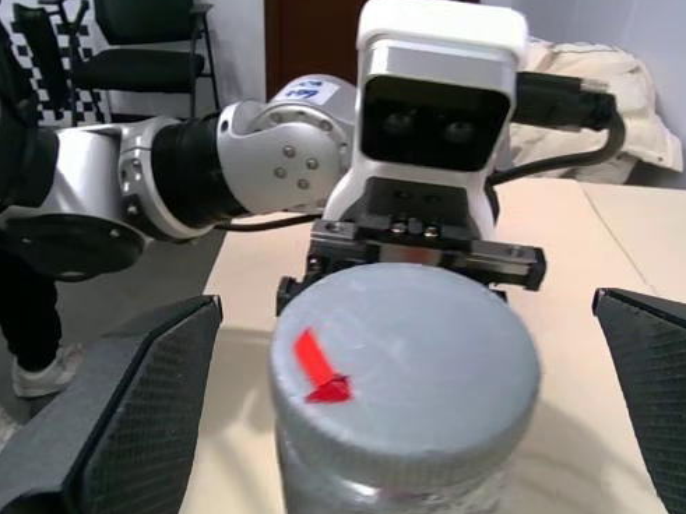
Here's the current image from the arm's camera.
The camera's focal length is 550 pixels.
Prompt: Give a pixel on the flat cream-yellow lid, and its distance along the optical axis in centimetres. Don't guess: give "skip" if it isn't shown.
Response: skip

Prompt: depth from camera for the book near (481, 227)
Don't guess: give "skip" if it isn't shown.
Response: skip

